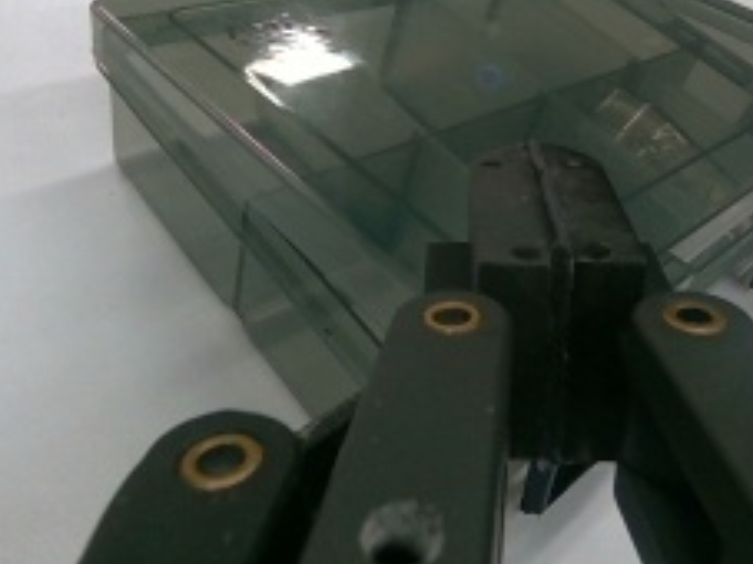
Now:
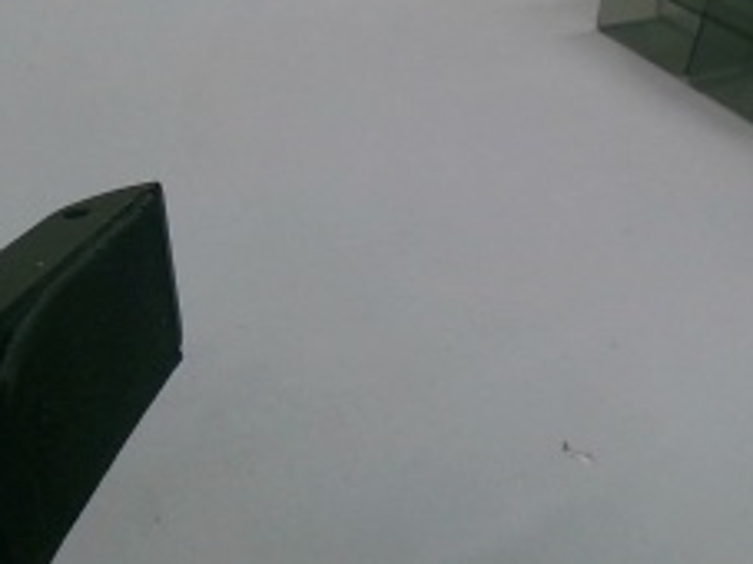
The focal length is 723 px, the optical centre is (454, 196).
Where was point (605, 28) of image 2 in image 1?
[126, 164]
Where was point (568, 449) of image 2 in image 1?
out of view
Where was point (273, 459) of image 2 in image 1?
out of view
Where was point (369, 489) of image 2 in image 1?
out of view
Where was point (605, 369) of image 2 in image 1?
out of view
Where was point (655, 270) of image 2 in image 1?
out of view
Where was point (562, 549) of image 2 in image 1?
out of view
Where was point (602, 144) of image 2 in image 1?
out of view
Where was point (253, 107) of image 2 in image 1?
out of view
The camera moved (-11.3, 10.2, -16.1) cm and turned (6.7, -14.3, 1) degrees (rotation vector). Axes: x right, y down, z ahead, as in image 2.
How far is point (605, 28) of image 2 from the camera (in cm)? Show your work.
Same point in image 1: (126, 164)
Lens distortion: small
Corrected for the turn = (126, 164) rotated by (-6.7, 14.3, -1) degrees = (325, 252)
Disparity in x = 325 - 605 = -280 px
Pixels from centre = 325 - 454 = -129 px
Depth = (focal length * move right - pixels from centre * move ahead) / disparity = (723 * (-11.3) - (-129) * (-16.1)) / (-280) = (-8169.9 - 2076.9) / (-280) = -10246.8 / (-280) = 36.6 cm
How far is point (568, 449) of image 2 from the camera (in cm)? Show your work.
Same point in image 1: out of view, so can't triangulate
Estimated depth: about 16.6 cm
